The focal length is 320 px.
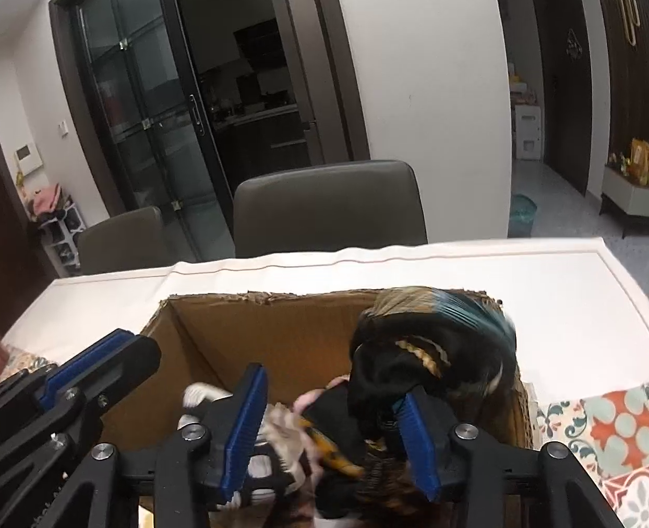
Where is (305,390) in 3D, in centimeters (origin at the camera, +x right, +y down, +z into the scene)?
(-1.6, 10.6, 25.5)

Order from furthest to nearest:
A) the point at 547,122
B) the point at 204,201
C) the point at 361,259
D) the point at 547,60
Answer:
the point at 547,122, the point at 547,60, the point at 204,201, the point at 361,259

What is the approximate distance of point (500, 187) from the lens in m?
1.19

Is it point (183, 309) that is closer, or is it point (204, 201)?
point (183, 309)

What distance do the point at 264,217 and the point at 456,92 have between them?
923 mm

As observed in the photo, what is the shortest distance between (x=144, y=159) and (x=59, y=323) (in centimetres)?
129.5

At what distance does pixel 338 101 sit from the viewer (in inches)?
47.84

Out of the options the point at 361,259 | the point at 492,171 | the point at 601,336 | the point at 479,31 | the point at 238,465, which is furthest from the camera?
the point at 492,171

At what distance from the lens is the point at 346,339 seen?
20.8 cm

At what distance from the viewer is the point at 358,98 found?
1.12m

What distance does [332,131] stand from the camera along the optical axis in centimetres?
136.8

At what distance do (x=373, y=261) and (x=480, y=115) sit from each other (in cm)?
96.0

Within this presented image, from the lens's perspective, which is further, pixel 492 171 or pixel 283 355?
pixel 492 171

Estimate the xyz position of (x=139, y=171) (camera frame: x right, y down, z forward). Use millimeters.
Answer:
(-1080, -556, 1604)

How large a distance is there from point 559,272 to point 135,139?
6.274ft

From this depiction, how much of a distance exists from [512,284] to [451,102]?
3.146 ft

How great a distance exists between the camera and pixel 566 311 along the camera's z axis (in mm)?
314

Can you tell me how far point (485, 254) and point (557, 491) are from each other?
44.7 centimetres

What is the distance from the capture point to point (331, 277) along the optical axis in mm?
478

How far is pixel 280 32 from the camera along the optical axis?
120.6cm

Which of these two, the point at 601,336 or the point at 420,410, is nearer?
the point at 420,410

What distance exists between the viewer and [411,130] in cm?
115.1

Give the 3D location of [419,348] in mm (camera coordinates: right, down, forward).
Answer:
(31, 27, 99)
